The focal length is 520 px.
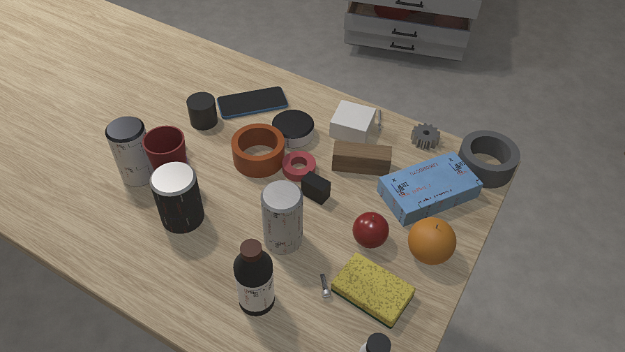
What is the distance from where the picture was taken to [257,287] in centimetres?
73.5

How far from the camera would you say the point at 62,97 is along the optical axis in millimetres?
1129

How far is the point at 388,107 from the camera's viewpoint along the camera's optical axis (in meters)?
2.34

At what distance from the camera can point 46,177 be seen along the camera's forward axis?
976mm

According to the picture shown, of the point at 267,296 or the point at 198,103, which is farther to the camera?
the point at 198,103

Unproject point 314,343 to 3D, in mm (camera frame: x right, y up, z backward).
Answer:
(3, -249, -771)

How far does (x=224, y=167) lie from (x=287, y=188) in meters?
0.23

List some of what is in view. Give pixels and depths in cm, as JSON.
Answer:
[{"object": "can", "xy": [282, 216], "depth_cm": 79.0}]

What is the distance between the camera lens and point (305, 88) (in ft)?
3.83

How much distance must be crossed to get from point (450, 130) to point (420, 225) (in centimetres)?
150.1

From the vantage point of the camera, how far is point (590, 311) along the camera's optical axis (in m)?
1.69

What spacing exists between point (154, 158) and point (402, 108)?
1.63m

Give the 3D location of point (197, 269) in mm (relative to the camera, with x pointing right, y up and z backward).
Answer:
(-189, -153, -850)

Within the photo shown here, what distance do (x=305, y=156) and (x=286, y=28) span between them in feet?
6.23

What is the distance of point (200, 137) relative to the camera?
3.466 ft

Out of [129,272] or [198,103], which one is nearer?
[129,272]

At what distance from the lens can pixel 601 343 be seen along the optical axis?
161.9 cm
